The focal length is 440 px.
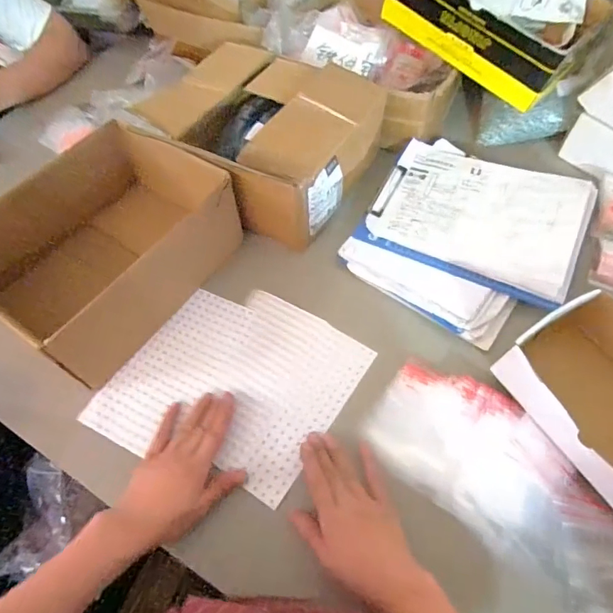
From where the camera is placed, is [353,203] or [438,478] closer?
[438,478]

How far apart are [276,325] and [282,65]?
1.443 ft

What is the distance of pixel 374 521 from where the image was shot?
458 mm

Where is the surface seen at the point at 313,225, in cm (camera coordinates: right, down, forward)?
(1.0, -12.1, 65.3)

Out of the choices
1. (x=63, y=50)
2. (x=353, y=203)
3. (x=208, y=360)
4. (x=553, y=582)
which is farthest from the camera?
(x=63, y=50)

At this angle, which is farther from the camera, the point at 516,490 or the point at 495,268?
the point at 495,268

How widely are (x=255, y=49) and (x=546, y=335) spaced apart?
65.2cm

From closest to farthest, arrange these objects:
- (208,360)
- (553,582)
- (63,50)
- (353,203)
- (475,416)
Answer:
(553,582) < (475,416) < (208,360) < (353,203) < (63,50)

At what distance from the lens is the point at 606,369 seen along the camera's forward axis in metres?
0.59

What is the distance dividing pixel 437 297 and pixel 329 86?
0.38 m

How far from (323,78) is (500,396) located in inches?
21.65

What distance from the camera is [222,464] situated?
0.51 metres

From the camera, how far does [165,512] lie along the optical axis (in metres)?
0.46

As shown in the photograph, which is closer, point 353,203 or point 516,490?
point 516,490

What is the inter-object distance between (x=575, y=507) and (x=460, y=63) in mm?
652

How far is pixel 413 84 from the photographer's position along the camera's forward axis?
0.79 meters

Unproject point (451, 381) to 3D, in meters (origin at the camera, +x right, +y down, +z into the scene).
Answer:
(0.181, 0.093, 0.548)

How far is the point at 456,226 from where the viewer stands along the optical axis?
25.97 inches

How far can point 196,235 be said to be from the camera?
0.84m

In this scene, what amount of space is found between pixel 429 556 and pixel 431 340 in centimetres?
27.2

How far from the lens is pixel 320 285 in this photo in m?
0.69

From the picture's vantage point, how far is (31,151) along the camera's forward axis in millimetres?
893

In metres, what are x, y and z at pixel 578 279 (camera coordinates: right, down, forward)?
(0.386, -0.038, 0.625)
